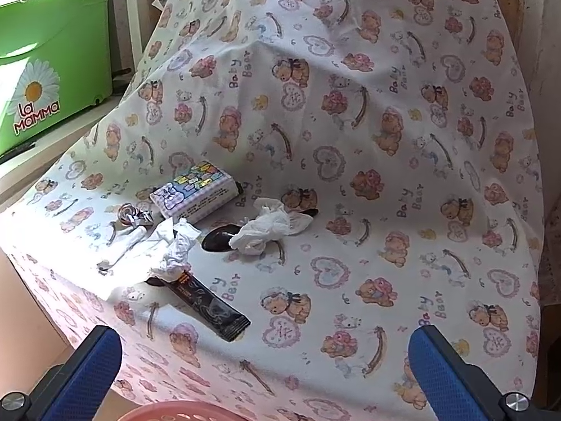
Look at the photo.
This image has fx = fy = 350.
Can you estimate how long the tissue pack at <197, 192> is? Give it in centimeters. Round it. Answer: Approximately 7 cm
